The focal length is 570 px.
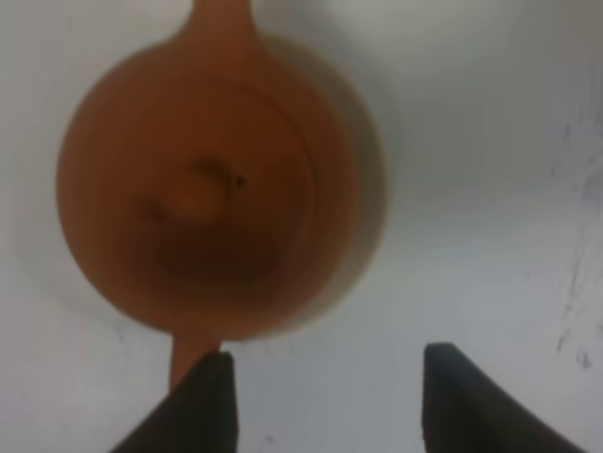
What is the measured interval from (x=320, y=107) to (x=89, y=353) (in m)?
0.128

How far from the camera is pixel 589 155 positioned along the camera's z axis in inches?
8.42

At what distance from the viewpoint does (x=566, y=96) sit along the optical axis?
0.694 ft

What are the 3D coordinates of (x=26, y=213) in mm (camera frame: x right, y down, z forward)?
(-102, -5, 213)

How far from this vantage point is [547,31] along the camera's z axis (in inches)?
8.23

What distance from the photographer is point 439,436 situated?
4.39 inches

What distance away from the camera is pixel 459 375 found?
100 millimetres

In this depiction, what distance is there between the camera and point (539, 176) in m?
0.215

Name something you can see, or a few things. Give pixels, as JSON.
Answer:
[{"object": "teapot", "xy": [203, 198]}]

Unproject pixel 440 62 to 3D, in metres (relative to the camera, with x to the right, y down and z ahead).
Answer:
(0.050, -0.060, 0.210)

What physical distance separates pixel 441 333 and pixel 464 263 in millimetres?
28

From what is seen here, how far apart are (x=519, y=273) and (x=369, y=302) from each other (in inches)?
2.27

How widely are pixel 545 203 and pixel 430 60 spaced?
68 mm

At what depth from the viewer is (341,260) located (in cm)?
21.2

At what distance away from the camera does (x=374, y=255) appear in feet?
0.715
